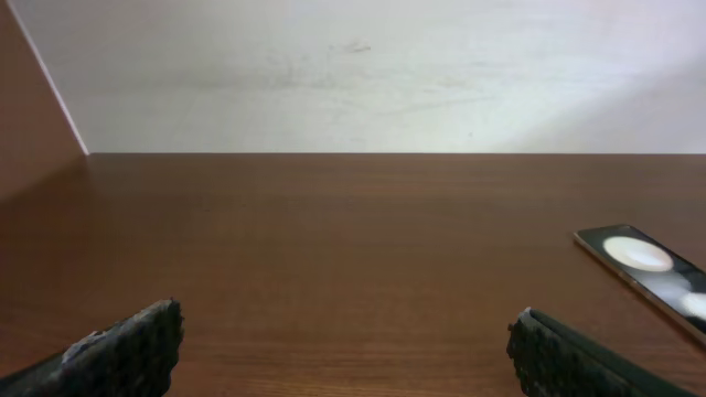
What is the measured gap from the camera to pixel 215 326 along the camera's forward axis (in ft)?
1.009

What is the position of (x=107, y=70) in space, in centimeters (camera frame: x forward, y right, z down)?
(58.3, -40.5, -21.2)

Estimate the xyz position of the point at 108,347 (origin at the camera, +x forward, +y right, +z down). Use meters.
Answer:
(0.069, -0.048, 0.029)

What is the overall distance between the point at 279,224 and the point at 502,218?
10.74 inches

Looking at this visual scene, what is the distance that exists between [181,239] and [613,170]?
61.4 cm

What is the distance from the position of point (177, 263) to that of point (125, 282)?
0.050 metres

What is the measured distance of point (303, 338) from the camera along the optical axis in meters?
0.296

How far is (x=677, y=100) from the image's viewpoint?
0.541 meters

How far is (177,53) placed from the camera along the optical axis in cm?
56.3

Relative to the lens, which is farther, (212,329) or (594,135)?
(594,135)

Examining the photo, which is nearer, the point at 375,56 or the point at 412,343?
the point at 412,343

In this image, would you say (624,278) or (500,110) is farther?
(500,110)

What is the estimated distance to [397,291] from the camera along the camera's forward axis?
337 millimetres

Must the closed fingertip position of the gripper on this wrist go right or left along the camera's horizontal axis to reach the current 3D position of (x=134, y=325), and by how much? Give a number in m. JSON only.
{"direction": "left", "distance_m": 0.047}

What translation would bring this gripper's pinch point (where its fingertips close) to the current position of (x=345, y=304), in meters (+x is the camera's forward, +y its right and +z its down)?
(0.230, -0.006, 0.062)

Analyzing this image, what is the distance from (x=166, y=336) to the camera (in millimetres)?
88

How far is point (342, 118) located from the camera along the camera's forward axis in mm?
597

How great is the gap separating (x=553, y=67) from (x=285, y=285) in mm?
497

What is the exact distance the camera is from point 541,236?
403mm

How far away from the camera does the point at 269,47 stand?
1.802ft

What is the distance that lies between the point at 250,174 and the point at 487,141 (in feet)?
1.281

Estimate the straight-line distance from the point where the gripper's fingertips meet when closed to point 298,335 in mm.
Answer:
222

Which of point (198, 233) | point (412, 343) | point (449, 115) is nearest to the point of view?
point (412, 343)

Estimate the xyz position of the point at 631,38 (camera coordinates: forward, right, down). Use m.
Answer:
(0.506, 0.397, -0.230)

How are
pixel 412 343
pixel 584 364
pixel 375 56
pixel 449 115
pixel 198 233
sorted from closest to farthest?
pixel 584 364 < pixel 412 343 < pixel 198 233 < pixel 375 56 < pixel 449 115

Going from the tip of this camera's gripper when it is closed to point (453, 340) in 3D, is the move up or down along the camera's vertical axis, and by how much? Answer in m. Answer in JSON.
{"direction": "down", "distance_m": 0.081}

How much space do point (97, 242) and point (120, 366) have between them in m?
0.435
